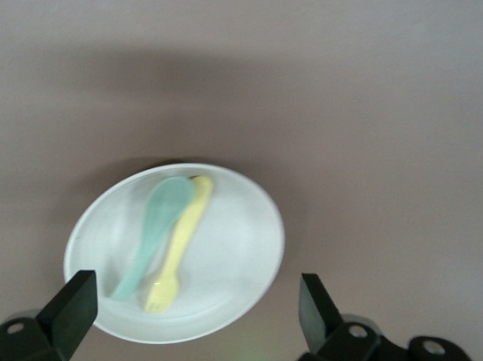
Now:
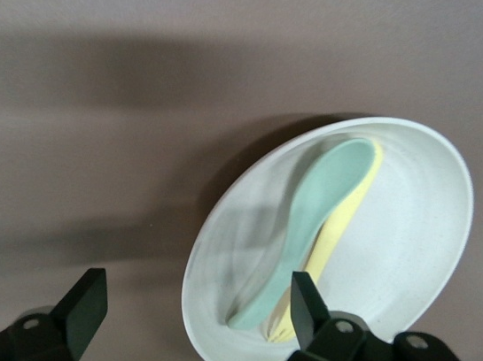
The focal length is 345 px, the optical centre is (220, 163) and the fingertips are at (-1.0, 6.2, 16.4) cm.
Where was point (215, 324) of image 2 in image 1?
[102, 296]
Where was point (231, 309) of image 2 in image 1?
[111, 284]
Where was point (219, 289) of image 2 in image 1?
[100, 265]
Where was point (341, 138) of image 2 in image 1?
[173, 174]
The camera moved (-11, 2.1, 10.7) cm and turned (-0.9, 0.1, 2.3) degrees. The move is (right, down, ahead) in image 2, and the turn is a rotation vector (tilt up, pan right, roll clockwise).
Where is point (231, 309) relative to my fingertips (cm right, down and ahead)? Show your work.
In image 1: (111, 284)
Lens distortion: small
Without the rotation = (111, 284) rotated by (0.9, -0.1, -2.3) degrees = (116, 282)
Parallax in x = 116 − 231 = -115 px
Pixels from centre = 116 − 220 = -104 px
Depth = (focal length × move right − pixels from centre × move ahead) / parallax = (345 × (-11) − (-104) × 10.7) / (-115) = (-3795 − (-1112.8)) / (-115) = -2682.2 / (-115) = 23.3 cm
Right of the camera = (x − centre x) × depth / focal length = (231 − 220) × 23.3 / 345 = 0.7 cm
Down from the camera = (y − centre y) × depth / focal length = (309 − 163) × 23.3 / 345 = 9.9 cm
Offset = (right, down, depth) − fingertips = (0.7, 9.9, 23.3) − (-1.0, 6.2, 16.4) = (1.7, 3.7, 6.9) cm
Would the fingertips close on that exact spot? no
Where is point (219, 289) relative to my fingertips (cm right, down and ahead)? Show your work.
In image 1: (100, 265)
Lens distortion: small
Without the rotation = (100, 265) rotated by (0.9, -0.1, -2.3) degrees = (104, 264)
Parallax in x = 104 − 219 = -115 px
Pixels from centre = 104 − 220 = -116 px
Depth = (focal length × move right − pixels from centre × move ahead) / parallax = (345 × (-11) − (-116) × 10.7) / (-115) = (-3795 − (-1241.2)) / (-115) = -2553.8 / (-115) = 22.2 cm
Right of the camera ≈ -0.1 cm
Down from the camera ≈ 8.3 cm
Offset = (right, down, depth) − fingertips = (-0.1, 8.3, 22.2) − (-1.0, 6.2, 16.4) = (0.9, 2.1, 5.8) cm
Would the fingertips close on that exact spot? no
